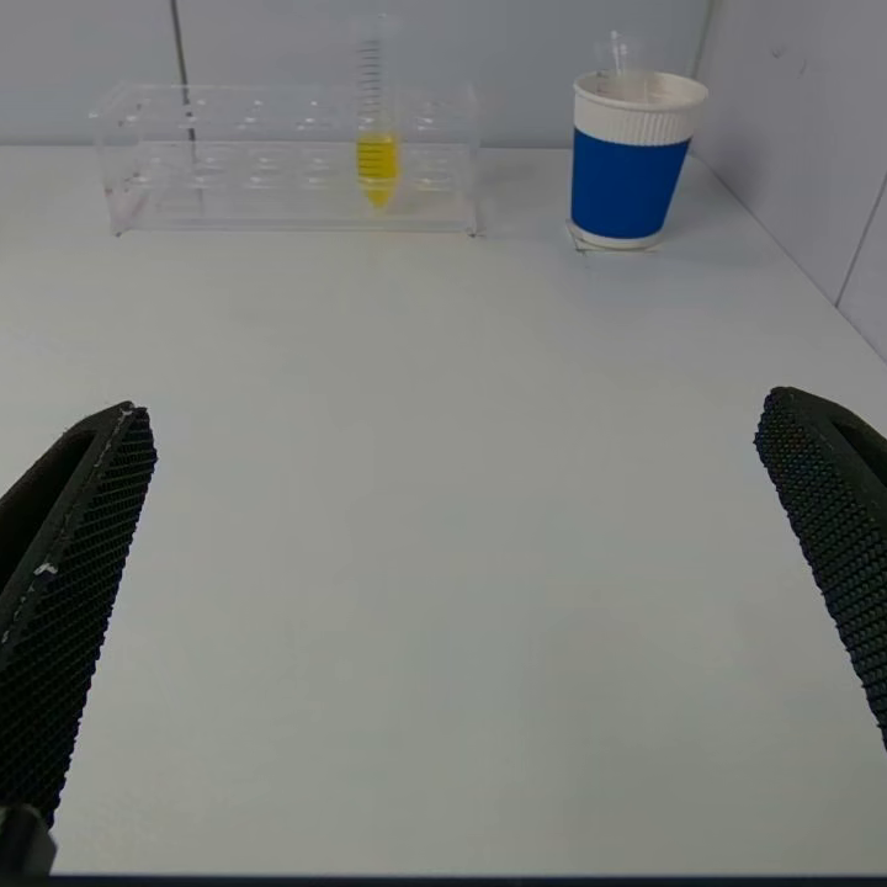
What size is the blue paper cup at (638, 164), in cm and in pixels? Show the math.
Real span: about 11.0 cm
Edge pixels: (636, 248), (641, 71)
Span in the image = sqrt((641 - 636)^2 + (248 - 71)^2) = 177 px
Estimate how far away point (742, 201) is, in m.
0.568
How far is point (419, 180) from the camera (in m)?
0.533
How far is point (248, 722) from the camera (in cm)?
23.9
